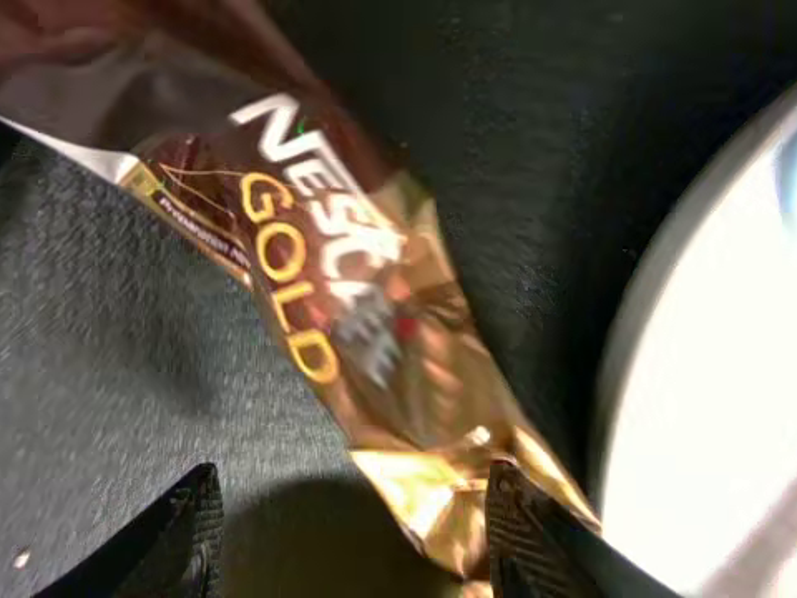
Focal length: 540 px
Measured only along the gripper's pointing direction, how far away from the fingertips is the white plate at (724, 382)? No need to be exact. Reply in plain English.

34 mm from the fingertips.

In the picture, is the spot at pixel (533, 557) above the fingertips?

No.

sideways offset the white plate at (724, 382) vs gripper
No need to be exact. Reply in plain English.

Around 87 mm right.

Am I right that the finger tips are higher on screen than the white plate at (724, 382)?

No.

